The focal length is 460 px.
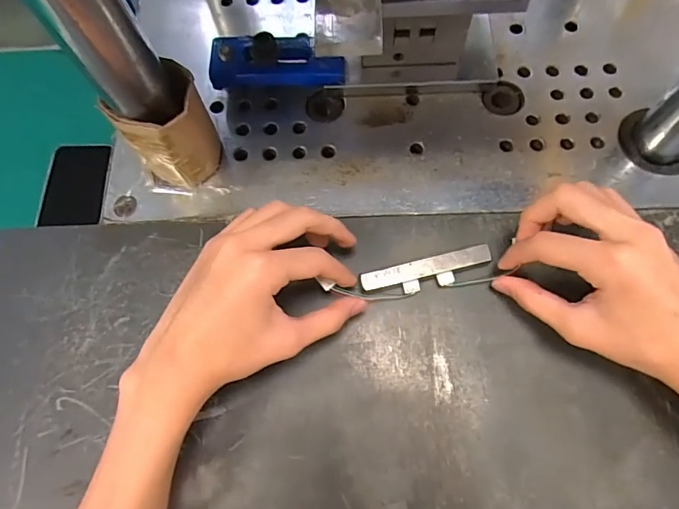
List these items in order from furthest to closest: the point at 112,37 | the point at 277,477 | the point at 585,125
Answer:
1. the point at 585,125
2. the point at 277,477
3. the point at 112,37

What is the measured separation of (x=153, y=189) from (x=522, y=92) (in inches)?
12.85

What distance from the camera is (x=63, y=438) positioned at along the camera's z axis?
0.328 m

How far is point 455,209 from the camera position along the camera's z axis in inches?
14.36

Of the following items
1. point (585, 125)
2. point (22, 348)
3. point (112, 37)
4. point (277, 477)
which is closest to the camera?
point (112, 37)

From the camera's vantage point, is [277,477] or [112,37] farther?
[277,477]

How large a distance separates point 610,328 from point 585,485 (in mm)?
112

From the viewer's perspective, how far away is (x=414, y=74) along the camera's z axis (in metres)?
0.402

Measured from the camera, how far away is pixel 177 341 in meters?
0.276

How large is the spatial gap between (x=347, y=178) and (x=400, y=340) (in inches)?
5.40

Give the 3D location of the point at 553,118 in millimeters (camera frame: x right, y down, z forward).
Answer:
(182, -115, 390)

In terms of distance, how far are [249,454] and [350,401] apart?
7.9 cm

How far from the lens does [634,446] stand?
12.13 inches

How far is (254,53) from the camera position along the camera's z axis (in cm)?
37.8

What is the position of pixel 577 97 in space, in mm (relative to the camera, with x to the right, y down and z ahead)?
(205, -136, 397)

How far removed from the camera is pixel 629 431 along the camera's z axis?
311 millimetres

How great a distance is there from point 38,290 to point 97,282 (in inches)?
1.84

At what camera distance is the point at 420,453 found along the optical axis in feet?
1.024

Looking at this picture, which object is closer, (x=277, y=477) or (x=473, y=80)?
(x=277, y=477)

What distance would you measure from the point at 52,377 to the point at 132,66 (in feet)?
0.753

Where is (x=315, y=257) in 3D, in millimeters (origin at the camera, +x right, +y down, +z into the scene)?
(-15, 2, 292)

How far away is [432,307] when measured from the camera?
34.2cm
